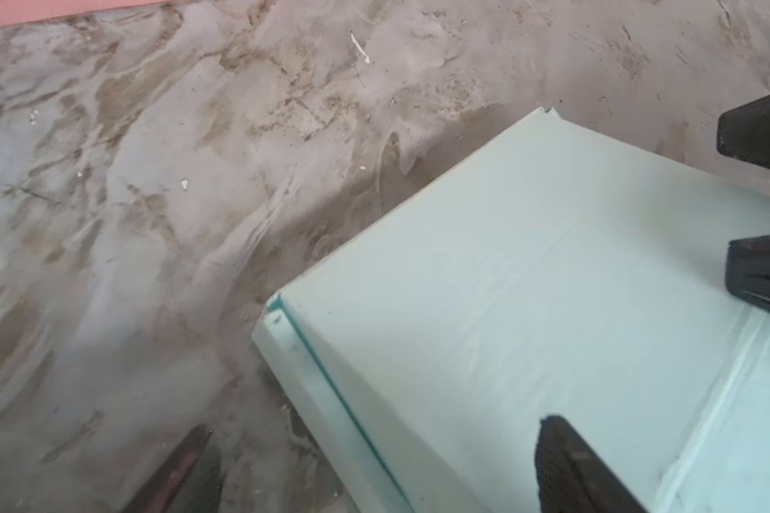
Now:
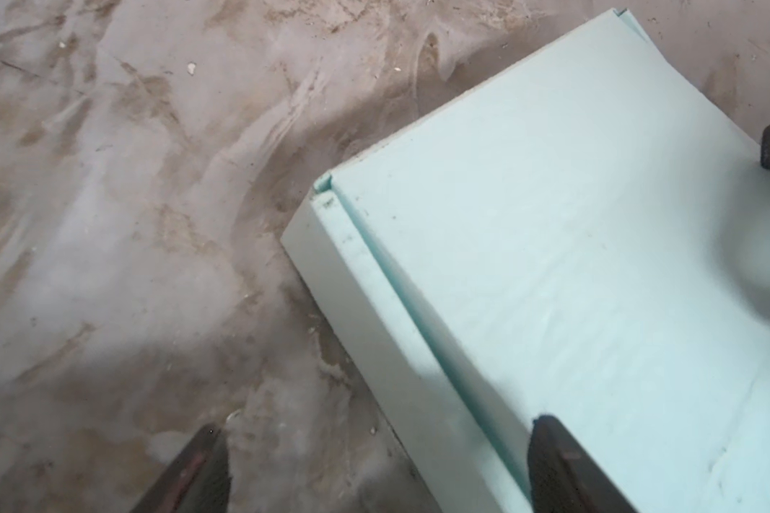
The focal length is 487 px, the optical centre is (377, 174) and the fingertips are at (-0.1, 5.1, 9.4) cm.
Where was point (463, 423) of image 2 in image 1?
[393, 494]
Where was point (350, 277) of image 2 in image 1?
[296, 379]
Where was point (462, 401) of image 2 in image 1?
[389, 477]
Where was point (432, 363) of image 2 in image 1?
[363, 447]
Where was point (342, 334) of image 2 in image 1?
[303, 415]
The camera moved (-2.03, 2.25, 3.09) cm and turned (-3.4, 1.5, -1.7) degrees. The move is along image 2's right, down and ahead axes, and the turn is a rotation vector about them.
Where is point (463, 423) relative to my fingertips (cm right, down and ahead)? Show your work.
Same point in image 1: (393, 494)
Lens distortion: small
With the camera's turn undone = (393, 494) rotated by (3.4, -1.5, 1.7) degrees = (371, 454)
Parallax in x = 371 − 463 = -92 px
Pixels from centre = 371 − 377 = -6 px
Depth = (focal length × move right − pixels from centre × move ahead) ÷ parallax = (487 × (-2.03) − (-6) × 3.09) ÷ (-92) = (-988.61 − (-18.54)) ÷ (-92) = -970.07 ÷ (-92) = 10.5 cm
Right of the camera ≈ 1.9 cm
Down from the camera ≈ 5.0 cm
Offset = (right, down, depth) − fingertips = (1.9, 5.0, 10.5) − (-0.1, 5.1, 9.4) = (2.0, -0.1, 1.1) cm
Between the fingers? maybe
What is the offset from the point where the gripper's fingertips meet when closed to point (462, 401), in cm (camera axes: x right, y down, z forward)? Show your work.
Same point in image 1: (389, 477)
Lens distortion: small
With the camera's turn undone = (389, 477) rotated by (3.4, -1.5, 1.7) degrees = (368, 438)
Parallax in x = 368 − 462 = -94 px
Pixels from centre = 368 − 377 = -9 px
Depth = (focal length × move right − pixels from centre × move ahead) ÷ parallax = (487 × (-2.03) − (-9) × 3.09) ÷ (-94) = (-988.61 − (-27.81)) ÷ (-94) = -960.8 ÷ (-94) = 10.2 cm
Right of the camera ≈ 1.8 cm
Down from the camera ≈ 4.4 cm
Offset = (right, down, depth) − fingertips = (1.8, 4.4, 10.2) − (-0.1, 5.1, 9.4) = (1.9, -0.7, 0.8) cm
Between the fingers? maybe
